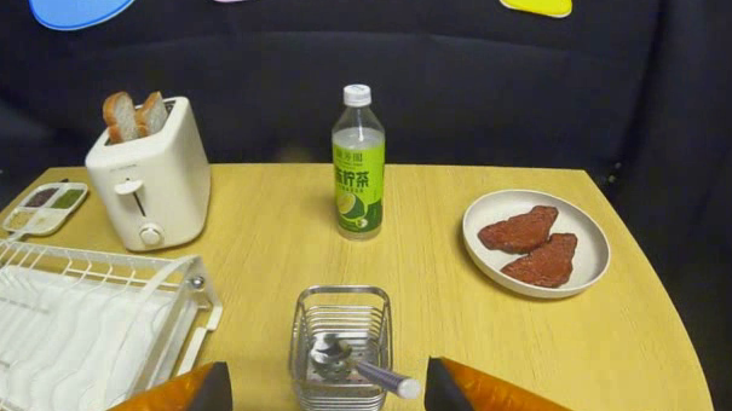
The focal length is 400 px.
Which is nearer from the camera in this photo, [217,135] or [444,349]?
[444,349]

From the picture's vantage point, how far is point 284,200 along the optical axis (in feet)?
1.918

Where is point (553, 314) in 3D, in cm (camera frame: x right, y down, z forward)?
(20.5, 13.3, 38.1)

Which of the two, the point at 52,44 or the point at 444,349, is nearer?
the point at 444,349

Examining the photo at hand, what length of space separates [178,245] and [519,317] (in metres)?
0.438

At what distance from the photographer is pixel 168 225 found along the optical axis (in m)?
0.459

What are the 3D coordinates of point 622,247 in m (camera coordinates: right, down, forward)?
(0.357, 0.063, 0.464)

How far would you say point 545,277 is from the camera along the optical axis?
0.408 meters

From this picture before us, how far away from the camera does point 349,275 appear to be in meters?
0.451

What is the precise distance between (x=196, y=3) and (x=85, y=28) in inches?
9.40

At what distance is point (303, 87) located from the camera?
65.6 cm

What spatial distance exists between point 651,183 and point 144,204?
998 mm

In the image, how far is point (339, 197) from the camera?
1.566ft

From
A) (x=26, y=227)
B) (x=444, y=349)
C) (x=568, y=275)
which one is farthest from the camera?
(x=26, y=227)

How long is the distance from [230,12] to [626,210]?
0.999m

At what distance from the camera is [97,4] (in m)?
0.504

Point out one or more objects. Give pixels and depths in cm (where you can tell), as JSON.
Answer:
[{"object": "toaster", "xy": [150, 178], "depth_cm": 41.3}, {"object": "wire basket", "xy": [339, 349]}, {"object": "dish rack", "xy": [53, 329], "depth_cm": 33.4}, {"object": "bottle", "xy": [357, 165], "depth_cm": 43.7}]

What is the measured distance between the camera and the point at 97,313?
365mm
